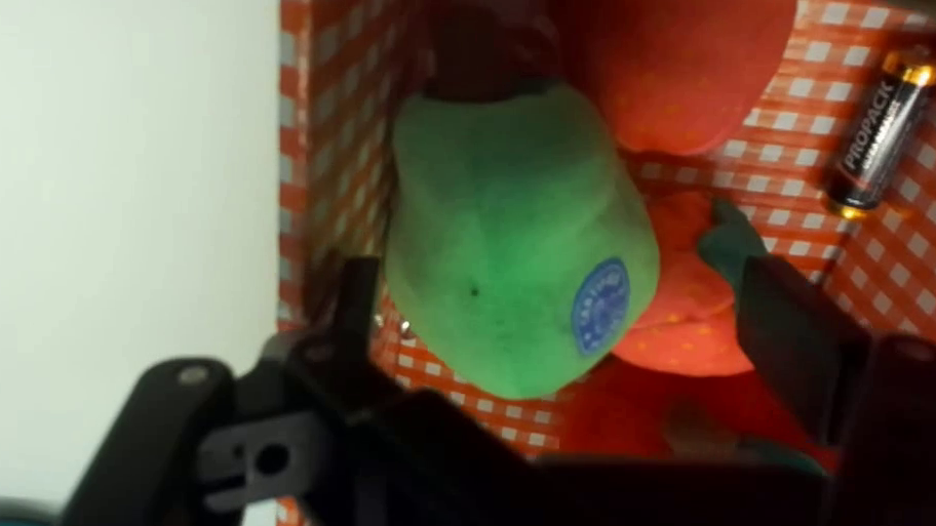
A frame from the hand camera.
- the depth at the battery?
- Approx. 20 cm.
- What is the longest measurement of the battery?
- Approx. 5 cm.
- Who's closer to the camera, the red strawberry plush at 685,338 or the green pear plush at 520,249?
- The green pear plush.
